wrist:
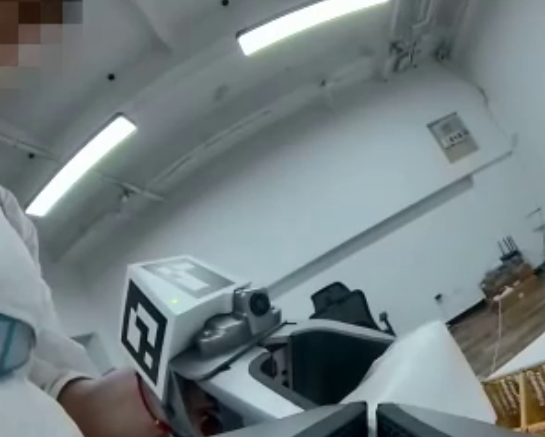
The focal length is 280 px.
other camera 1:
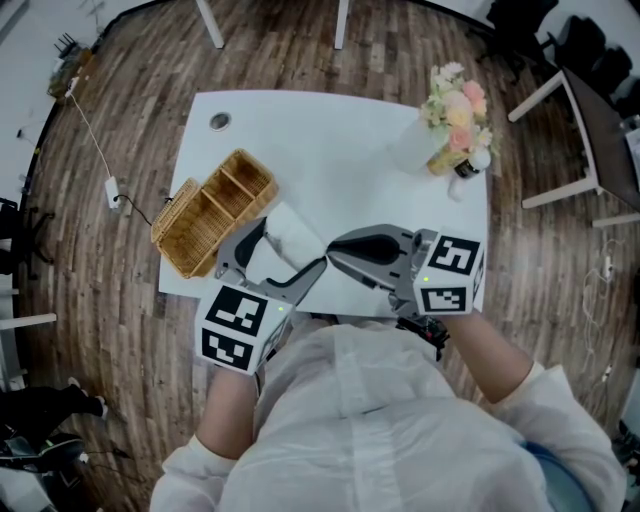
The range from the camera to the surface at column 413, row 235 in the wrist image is 9.0 feet.
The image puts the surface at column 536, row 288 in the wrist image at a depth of 6.2 feet.
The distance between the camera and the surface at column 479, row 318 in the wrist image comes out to 7.1 feet.
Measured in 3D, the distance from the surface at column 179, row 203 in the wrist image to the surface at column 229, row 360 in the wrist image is 11.4 feet.
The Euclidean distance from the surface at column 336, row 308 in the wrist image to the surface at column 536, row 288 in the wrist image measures 6.9 feet.
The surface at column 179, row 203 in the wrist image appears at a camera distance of 11.4 feet.
